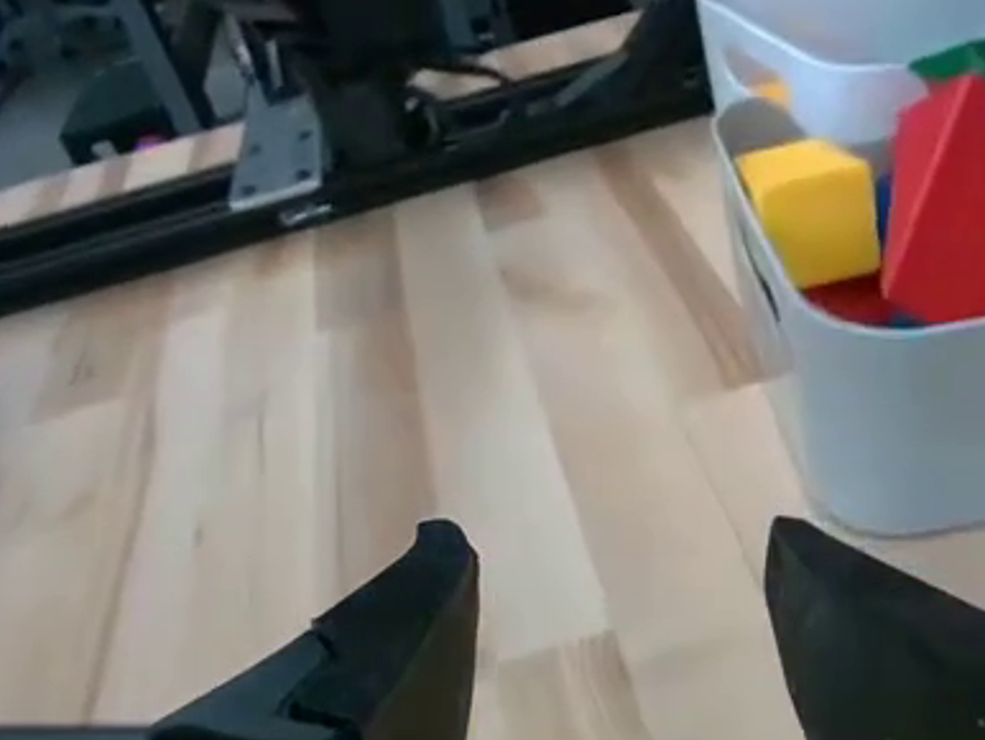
Q1. The red block at (973,141): which way does the yellow brick at (807,179) have to move to get there, right or left?
A1. right

Q2. Which vertical direction in the frame moves the gripper toward the yellow brick at (807,179)?
A2. up

